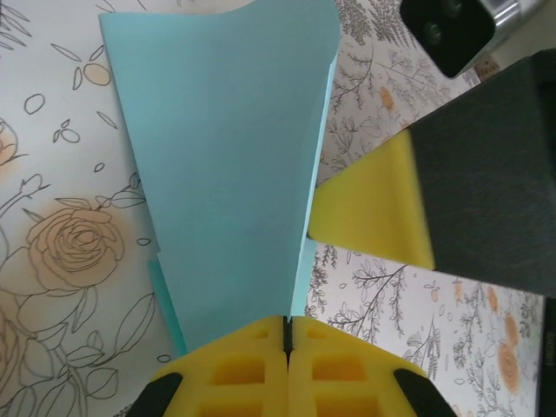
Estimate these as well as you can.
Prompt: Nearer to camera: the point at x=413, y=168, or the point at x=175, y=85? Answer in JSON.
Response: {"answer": "point at x=413, y=168"}

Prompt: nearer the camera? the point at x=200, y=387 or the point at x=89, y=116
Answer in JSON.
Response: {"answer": "point at x=200, y=387"}

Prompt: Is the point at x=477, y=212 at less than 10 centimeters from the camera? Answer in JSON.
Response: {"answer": true}

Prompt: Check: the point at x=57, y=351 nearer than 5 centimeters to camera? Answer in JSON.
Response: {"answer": false}

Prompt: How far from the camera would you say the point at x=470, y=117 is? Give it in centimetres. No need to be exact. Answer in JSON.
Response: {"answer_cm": 8}

